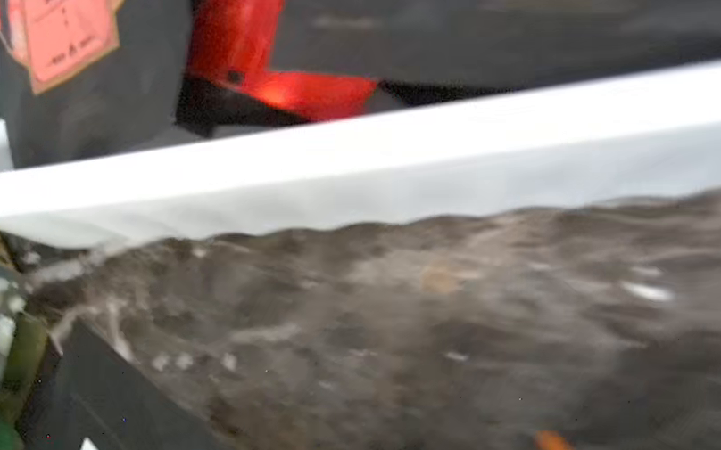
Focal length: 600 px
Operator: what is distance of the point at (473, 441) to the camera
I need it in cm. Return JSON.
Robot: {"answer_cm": 13.5}
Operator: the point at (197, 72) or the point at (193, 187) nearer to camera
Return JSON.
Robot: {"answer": "point at (193, 187)"}
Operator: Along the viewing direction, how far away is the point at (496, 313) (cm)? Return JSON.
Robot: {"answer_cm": 14.2}
